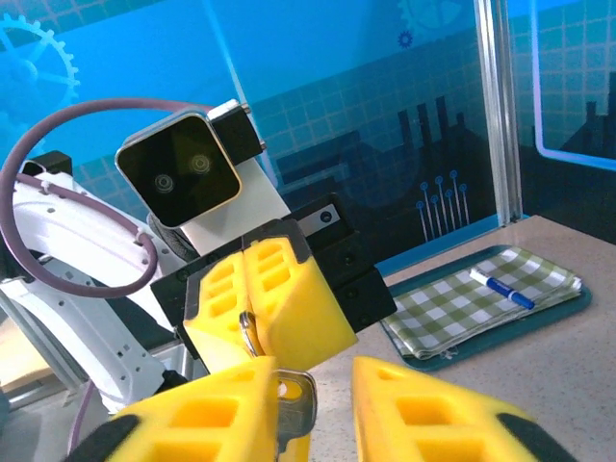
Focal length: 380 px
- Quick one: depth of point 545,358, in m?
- about 0.505 meters
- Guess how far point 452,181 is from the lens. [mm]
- about 843 millimeters
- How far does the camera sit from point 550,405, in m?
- about 0.446 meters
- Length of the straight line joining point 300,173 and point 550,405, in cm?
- about 54.0 centimeters
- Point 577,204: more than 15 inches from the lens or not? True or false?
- true
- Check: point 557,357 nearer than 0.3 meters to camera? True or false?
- false
